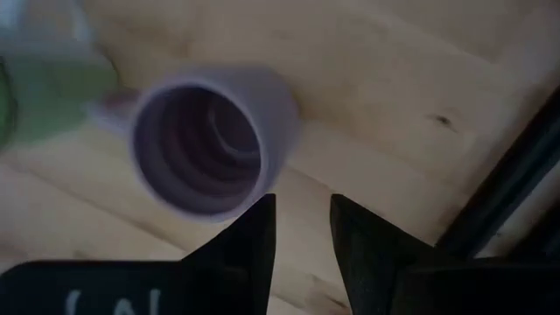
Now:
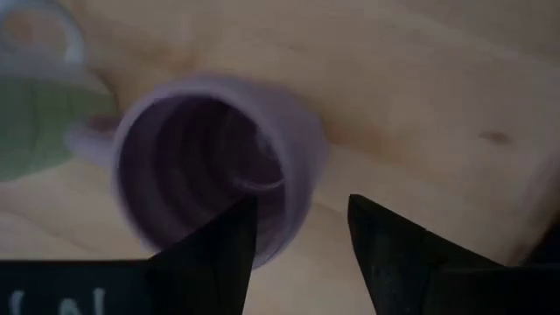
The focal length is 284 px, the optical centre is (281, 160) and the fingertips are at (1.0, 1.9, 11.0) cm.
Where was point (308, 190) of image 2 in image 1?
[280, 162]
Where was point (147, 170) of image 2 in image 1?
[158, 144]
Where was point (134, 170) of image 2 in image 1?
[145, 145]
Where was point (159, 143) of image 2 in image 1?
[166, 122]
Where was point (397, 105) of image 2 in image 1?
[362, 88]
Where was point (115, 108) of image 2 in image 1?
[116, 81]
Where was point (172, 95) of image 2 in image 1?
[175, 87]
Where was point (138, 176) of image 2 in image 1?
[152, 149]
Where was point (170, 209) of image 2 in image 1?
[176, 175]
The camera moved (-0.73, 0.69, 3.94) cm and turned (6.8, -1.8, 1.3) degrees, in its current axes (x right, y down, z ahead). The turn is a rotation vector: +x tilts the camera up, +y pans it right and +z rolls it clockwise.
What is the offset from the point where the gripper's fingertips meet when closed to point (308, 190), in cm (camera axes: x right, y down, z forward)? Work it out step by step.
Same point in image 1: (280, 162)
Lens distortion: small
Corrected for the turn = (280, 162) rotated by (-6.8, 1.8, -1.3) degrees = (289, 196)
Disparity in x = 289 − 308 = -19 px
Pixels from centre = 289 − 281 = 8 px
Depth = (focal length × move right − pixels from centre × move ahead) ÷ disparity = (284 × (-0.73) − 8 × 3.94) ÷ (-19) = (-207.32 − 31.52) ÷ (-19) = -238.84 ÷ (-19) = 12.6 cm
Right of the camera = (x − centre x) × depth ÷ focal length = (308 − 281) × 12.6 ÷ 284 = 1.2 cm
Down from the camera = (y − centre y) × depth ÷ focal length = (190 − 160) × 12.6 ÷ 284 = 1.3 cm
From the fingertips = (right, down, depth) − fingertips = (1.2, 1.3, 12.6) − (1.0, 1.9, 11.0) = (0.2, -0.6, 1.6) cm
Between the fingers? no
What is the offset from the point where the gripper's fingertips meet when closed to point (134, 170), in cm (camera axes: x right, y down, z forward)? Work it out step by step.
Same point in image 1: (145, 145)
Lens distortion: small
Corrected for the turn = (145, 145) rotated by (-6.8, 1.8, -1.3) degrees = (156, 182)
Disparity in x = 156 − 134 = 22 px
Pixels from centre = 156 − 281 = -125 px
Depth = (focal length × move right − pixels from centre × move ahead) ÷ disparity = (284 × (-0.73) − (-125) × 3.94) ÷ 22 = (-207.32 − (-492.5)) ÷ 22 = 285.18 ÷ 22 = 13.0 cm
Right of the camera = (x − centre x) × depth ÷ focal length = (134 − 281) × 13.0 ÷ 284 = -6.7 cm
Down from the camera = (y − centre y) × depth ÷ focal length = (170 − 160) × 13.0 ÷ 284 = 0.5 cm
From the fingertips = (right, down, depth) − fingertips = (-6.7, 0.5, 13.0) − (1.0, 1.9, 11.0) = (-7.7, -1.4, 2.0) cm
Between the fingers? no
